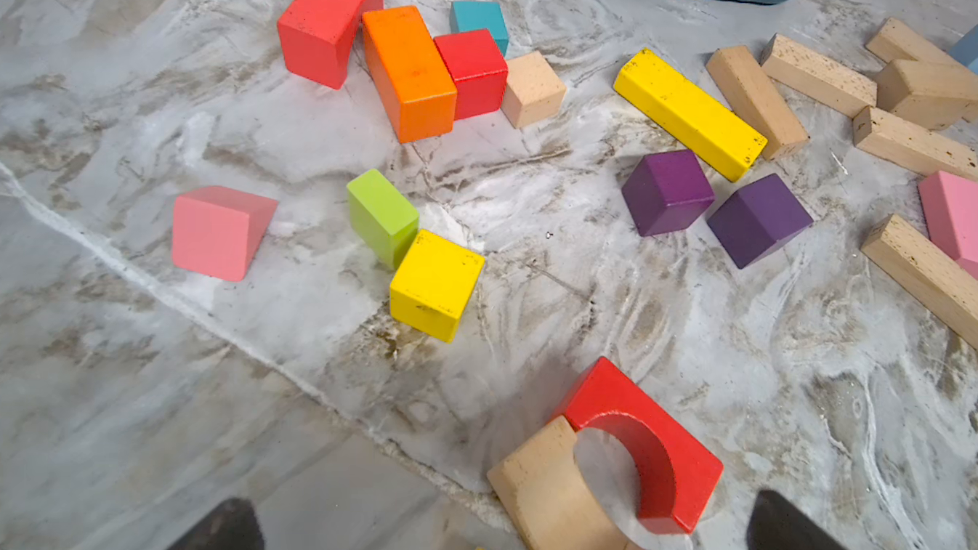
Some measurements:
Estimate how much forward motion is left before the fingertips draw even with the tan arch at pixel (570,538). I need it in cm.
5.0 centimeters
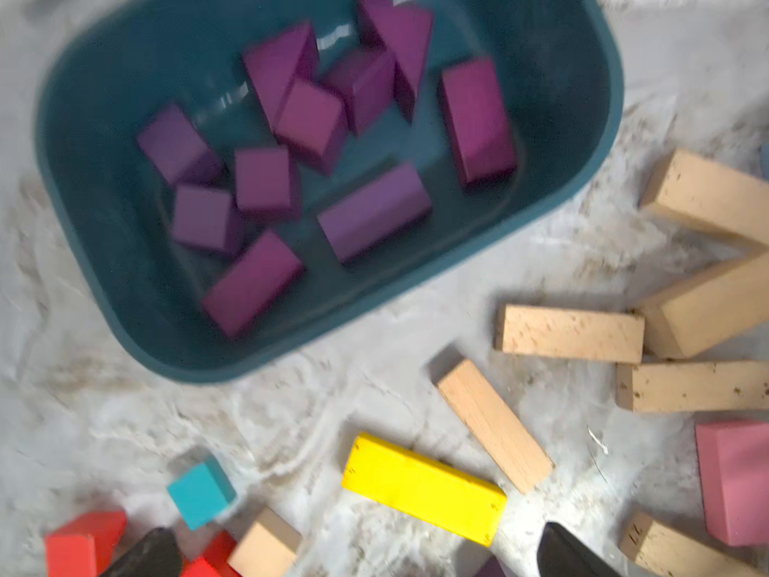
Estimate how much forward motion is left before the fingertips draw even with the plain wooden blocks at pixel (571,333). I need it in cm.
12.2 centimeters
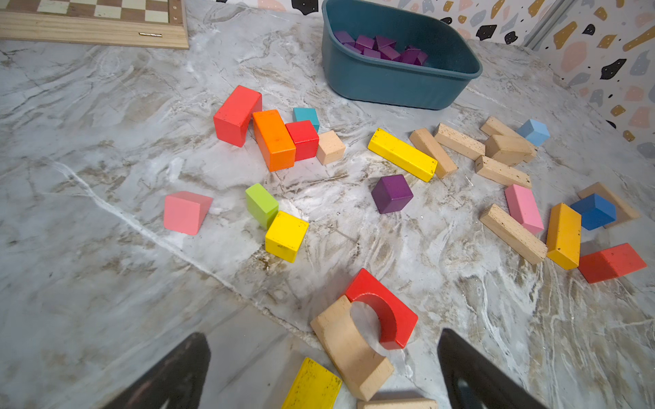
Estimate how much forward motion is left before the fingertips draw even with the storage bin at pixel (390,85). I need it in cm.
31.1 centimeters
